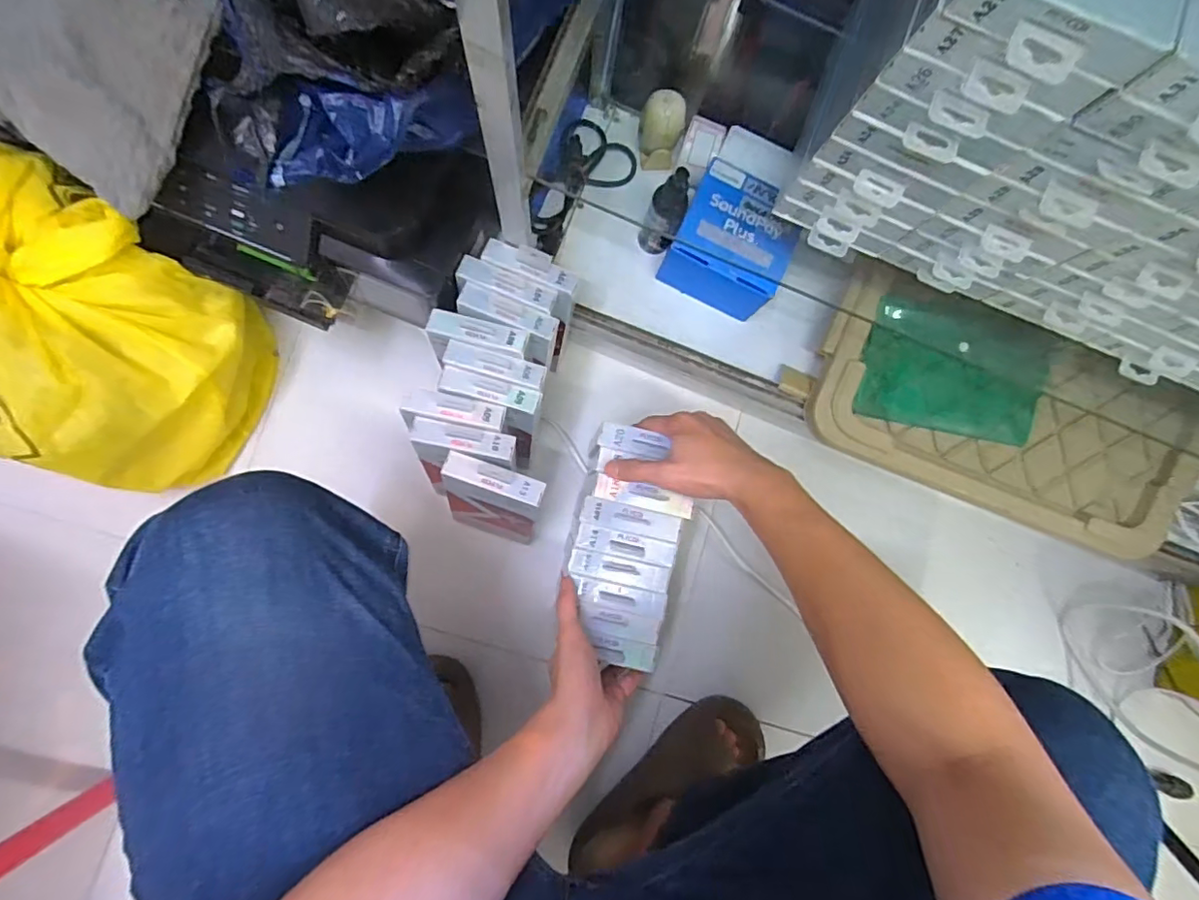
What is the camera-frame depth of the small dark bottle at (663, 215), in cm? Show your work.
Edge pixels: (683, 166), (652, 254)
Physical size across the line of sight: about 10.9 cm
Size in pixels = sqrt((683 - 652)^2 + (254 - 166)^2) = 93 px
Focal length: about 560 px
Depth = focal length * physical size / size in pixels = 560 * 10.9 / 93 = 65.6 cm
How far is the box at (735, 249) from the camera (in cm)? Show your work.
Edge pixels: (764, 181), (704, 304)
Physical size across the line of sight: about 16.5 cm
Size in pixels = sqrt((764 - 704)^2 + (304 - 181)^2) = 137 px
Depth = focal length * physical size / size in pixels = 560 * 16.5 / 137 = 67.4 cm
